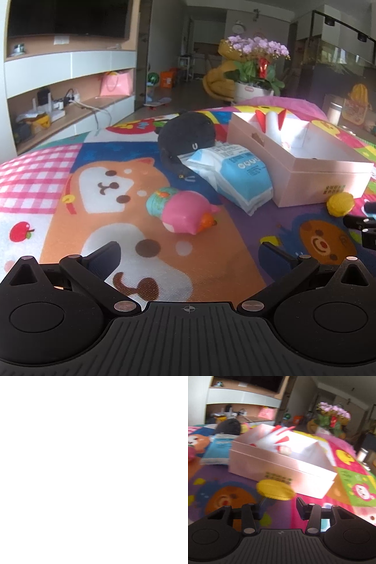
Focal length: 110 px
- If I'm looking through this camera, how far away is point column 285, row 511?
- About 16.8 cm.
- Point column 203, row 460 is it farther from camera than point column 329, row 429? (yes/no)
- No
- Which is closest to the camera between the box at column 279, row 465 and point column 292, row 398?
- the box at column 279, row 465
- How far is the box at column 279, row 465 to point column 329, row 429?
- 108.9 cm
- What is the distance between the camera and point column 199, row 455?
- 20.9 cm.
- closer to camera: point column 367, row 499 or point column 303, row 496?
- Going with point column 303, row 496.
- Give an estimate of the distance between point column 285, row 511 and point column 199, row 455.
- Best guess: 23.8 cm.
